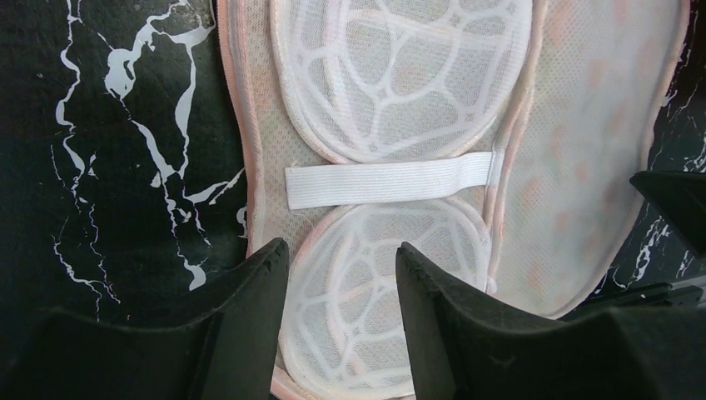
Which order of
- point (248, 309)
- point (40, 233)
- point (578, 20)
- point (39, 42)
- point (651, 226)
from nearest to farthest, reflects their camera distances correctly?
point (248, 309) → point (39, 42) → point (40, 233) → point (578, 20) → point (651, 226)

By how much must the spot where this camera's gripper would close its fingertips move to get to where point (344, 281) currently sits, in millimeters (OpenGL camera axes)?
(1, -31, -79)

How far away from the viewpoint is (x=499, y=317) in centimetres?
7.0

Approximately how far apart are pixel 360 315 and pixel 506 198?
0.453 feet

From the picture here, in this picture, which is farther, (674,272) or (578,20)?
(674,272)

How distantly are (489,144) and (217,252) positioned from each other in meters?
0.18

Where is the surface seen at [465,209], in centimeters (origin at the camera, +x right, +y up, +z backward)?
(7.7, -0.4, -23.2)

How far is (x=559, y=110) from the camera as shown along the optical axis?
262 mm

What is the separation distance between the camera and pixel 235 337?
7.8cm

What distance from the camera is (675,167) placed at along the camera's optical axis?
35.5cm

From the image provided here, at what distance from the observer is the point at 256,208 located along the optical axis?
0.616 ft

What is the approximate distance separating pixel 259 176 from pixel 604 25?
26.5 cm

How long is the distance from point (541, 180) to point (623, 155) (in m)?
0.10

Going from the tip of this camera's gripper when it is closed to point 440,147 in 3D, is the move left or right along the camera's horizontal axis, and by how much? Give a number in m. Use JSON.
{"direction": "right", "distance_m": 0.058}

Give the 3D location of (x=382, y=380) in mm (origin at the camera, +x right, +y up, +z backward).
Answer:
(25, -123, -249)

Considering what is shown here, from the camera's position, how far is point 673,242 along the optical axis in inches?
15.92

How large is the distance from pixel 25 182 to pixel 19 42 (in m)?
0.06

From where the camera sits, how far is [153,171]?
0.562 ft

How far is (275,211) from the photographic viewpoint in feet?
0.63

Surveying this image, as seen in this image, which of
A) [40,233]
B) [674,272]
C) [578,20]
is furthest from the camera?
[674,272]

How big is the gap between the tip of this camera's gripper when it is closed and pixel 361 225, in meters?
0.07

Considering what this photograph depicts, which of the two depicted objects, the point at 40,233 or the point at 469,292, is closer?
the point at 469,292

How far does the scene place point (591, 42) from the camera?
25.4 cm

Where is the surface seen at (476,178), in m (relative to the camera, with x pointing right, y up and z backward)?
(0.084, 0.016, -0.232)

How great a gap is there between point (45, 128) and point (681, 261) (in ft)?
1.99

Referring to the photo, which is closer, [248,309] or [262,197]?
[248,309]

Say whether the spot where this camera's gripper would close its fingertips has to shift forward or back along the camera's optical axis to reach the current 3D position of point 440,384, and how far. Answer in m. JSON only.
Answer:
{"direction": "back", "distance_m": 0.071}
